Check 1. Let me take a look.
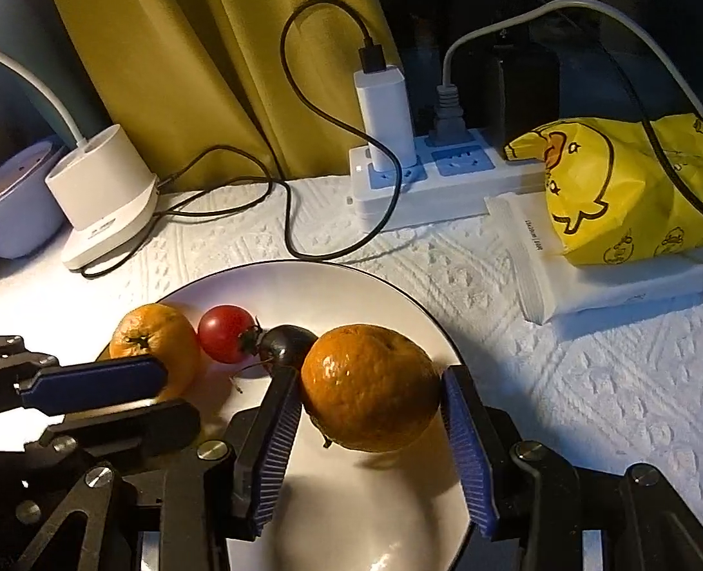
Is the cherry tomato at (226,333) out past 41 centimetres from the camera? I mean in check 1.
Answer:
No.
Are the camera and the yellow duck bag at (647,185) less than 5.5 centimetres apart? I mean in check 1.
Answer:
No.
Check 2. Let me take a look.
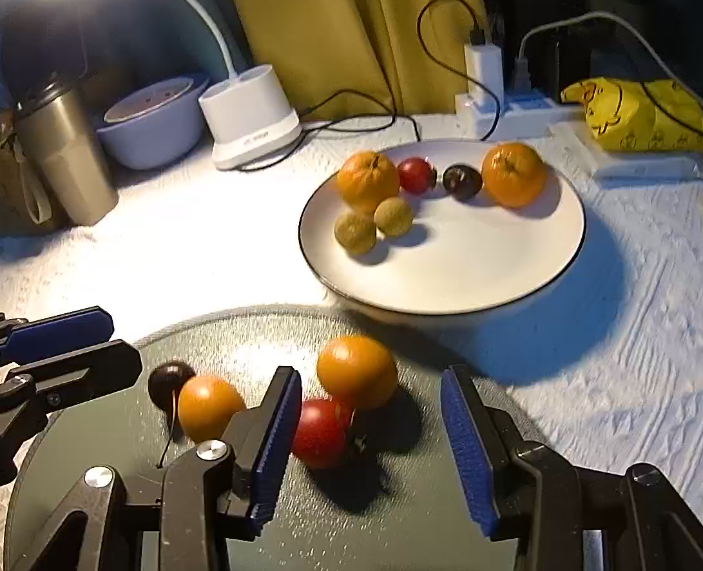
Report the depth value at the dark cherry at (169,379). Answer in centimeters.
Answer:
About 18.3 centimetres.
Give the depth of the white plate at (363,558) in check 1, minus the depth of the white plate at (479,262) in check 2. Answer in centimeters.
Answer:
-11.9 centimetres.
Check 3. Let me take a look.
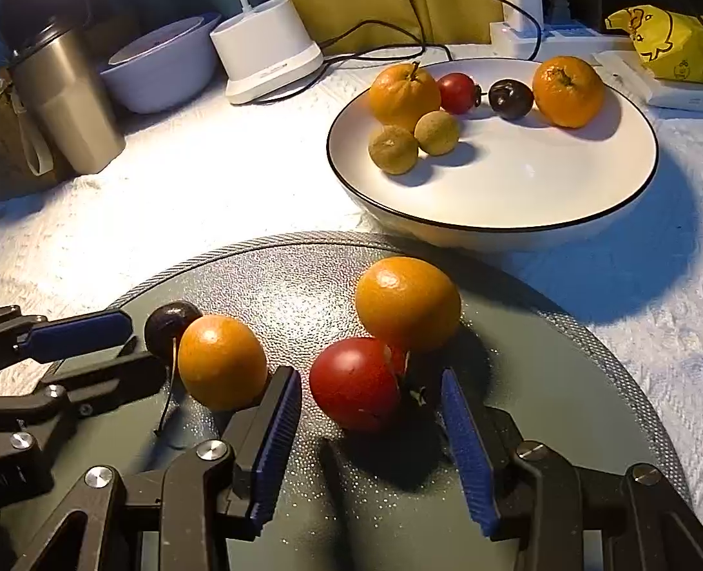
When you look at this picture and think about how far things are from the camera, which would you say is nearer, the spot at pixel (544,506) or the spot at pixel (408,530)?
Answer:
The spot at pixel (544,506).
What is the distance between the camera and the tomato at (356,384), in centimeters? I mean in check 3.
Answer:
About 11.3 centimetres.
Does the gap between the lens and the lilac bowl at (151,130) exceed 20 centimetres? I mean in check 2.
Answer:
Yes.
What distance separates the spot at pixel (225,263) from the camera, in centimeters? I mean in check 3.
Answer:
About 20.2 centimetres.
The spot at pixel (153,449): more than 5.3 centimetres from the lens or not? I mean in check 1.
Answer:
Yes.
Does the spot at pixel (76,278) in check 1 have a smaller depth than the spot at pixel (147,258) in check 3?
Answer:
No.
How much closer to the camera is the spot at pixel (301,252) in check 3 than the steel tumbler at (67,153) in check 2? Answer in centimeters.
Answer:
11.7 centimetres.
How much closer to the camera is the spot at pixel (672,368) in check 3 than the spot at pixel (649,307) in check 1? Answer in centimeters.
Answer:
4.3 centimetres.
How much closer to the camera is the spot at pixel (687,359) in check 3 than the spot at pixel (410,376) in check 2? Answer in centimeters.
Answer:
7.8 centimetres.
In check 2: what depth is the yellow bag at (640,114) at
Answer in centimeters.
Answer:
About 22.6 centimetres.
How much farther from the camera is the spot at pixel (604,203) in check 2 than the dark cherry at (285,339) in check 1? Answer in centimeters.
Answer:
9.4 centimetres.
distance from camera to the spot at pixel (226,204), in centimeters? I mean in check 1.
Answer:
About 30.2 centimetres.
